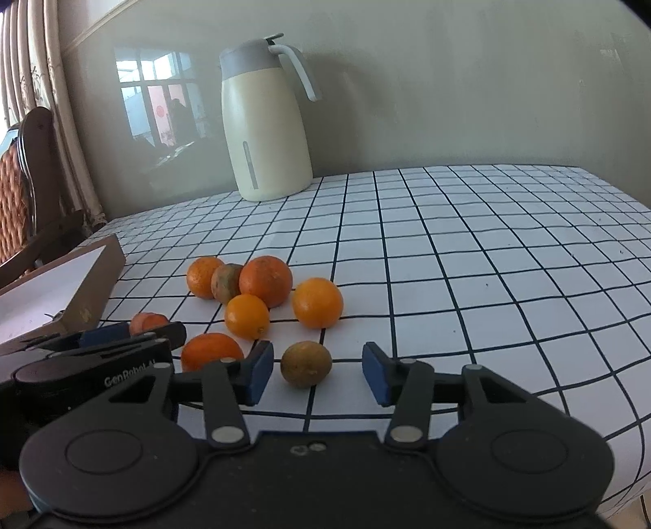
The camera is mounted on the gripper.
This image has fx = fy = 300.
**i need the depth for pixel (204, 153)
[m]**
0.582 meters

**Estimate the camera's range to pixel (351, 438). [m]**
0.056 meters

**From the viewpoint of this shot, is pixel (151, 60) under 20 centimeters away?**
no

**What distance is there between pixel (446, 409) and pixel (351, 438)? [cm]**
9.6 centimeters

